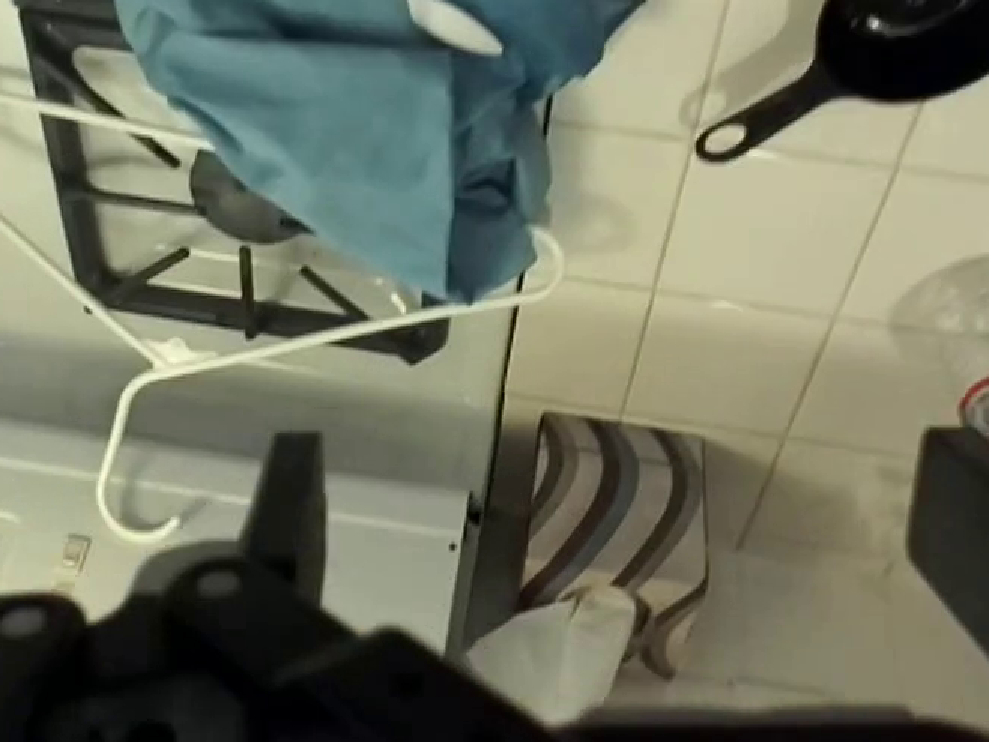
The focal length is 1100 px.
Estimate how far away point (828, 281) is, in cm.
65.9
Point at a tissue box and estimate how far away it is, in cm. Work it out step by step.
Location: (615, 532)
Endpoints: (527, 535), (706, 556)
Size in the image = √((706 - 527)² + (556 - 535)²) = 180 px
Actual size ≈ 11.2 cm
Depth = focal length × actual size / size in the image = 1100 × 11.2 / 180 = 68.4 cm
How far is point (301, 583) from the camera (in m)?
0.12
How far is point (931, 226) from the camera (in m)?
0.62
